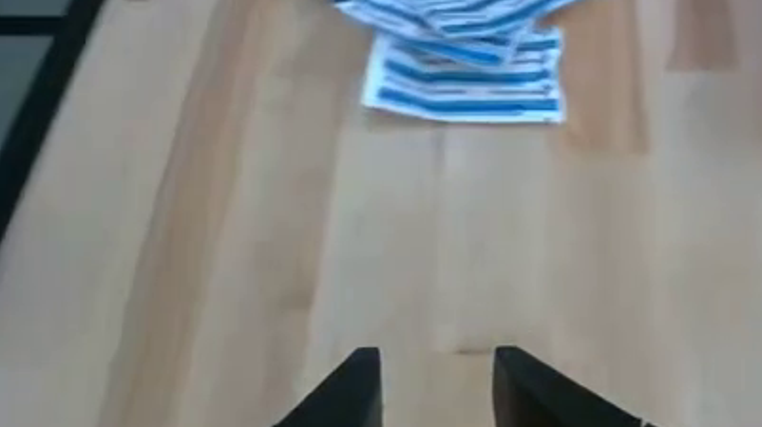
[INFO] the blue-striped sachets at x=457, y=18 lateral offset: 1.9 centimetres right.
[INFO] TCP to the blue-striped sachets at x=457, y=18 along tool axis: 22.1 centimetres.
